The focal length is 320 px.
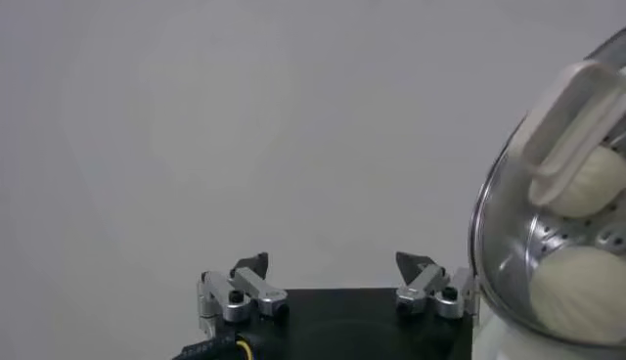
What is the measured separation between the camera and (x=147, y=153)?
1.842 feet

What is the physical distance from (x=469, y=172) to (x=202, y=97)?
1.517ft

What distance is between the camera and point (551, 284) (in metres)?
0.268

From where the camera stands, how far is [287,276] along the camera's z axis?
0.588 metres

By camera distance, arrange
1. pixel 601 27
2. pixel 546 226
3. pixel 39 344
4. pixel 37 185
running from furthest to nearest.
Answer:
pixel 39 344
pixel 37 185
pixel 601 27
pixel 546 226

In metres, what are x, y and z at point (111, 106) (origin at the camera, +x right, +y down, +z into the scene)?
(-0.351, -0.132, 0.545)

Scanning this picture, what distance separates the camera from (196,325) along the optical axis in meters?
0.619

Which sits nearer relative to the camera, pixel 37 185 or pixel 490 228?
pixel 490 228

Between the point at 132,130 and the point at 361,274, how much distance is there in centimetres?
47.5

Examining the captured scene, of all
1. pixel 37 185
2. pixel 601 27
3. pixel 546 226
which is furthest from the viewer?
pixel 37 185

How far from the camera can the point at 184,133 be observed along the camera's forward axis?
1.806 feet

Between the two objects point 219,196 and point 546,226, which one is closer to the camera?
point 546,226

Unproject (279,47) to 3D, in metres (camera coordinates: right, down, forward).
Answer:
(-0.059, -0.218, 0.515)

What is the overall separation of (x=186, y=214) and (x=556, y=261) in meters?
0.539

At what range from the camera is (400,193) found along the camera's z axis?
548mm

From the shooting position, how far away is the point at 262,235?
578mm

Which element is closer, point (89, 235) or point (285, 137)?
point (285, 137)

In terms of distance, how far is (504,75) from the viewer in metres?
0.504

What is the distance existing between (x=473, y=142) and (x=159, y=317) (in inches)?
25.97

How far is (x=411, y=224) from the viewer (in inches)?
21.90

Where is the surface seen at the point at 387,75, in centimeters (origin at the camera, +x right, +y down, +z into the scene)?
(11.5, -17.2, 51.6)

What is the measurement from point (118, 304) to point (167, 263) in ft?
0.454

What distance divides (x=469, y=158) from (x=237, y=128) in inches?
15.40
